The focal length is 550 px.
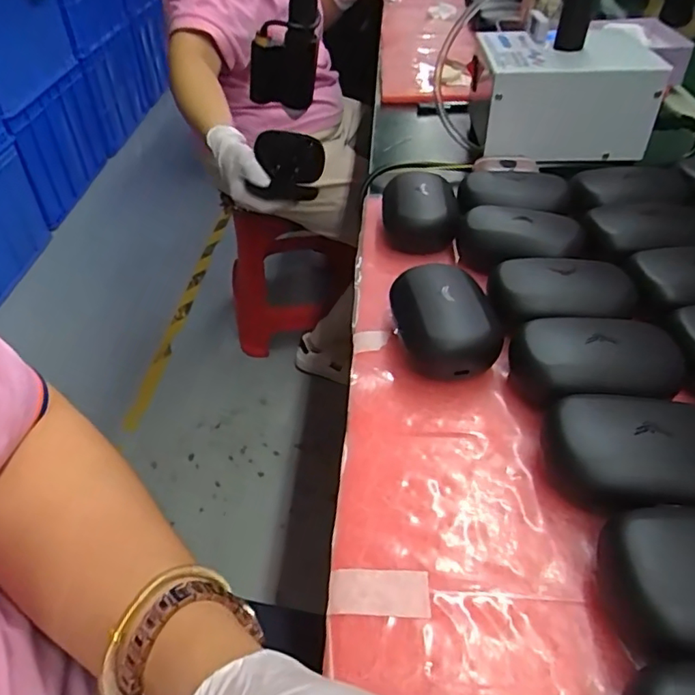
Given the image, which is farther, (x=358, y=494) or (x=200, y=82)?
(x=200, y=82)

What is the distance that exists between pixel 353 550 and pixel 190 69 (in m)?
0.767

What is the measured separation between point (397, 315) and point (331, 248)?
1.244 meters

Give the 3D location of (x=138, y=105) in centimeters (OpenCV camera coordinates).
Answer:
(-88.3, -102.1, 231.0)

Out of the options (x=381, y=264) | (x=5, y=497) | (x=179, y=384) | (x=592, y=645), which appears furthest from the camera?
(x=179, y=384)

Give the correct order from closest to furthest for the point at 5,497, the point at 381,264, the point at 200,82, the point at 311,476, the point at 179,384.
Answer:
the point at 5,497
the point at 381,264
the point at 200,82
the point at 311,476
the point at 179,384

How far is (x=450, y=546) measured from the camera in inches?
9.80

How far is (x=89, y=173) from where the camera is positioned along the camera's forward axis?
2.002m

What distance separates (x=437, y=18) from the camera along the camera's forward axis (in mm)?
907

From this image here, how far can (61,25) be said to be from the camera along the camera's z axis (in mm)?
1745

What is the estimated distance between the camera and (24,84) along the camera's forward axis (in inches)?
62.86

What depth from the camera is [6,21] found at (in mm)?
1516

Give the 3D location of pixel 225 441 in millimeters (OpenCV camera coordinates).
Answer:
(-266, 205, 1196)

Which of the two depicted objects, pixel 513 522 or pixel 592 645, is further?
pixel 513 522

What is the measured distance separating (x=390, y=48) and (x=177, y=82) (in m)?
0.335

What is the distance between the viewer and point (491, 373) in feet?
1.069

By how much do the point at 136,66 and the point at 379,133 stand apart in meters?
2.131

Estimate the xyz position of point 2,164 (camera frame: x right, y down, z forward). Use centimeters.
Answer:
(-94.3, -50.1, 149.6)

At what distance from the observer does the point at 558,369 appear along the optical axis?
287mm

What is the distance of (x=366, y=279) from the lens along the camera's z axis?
40.6 cm

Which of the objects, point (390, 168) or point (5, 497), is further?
point (390, 168)

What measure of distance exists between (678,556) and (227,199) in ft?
3.506
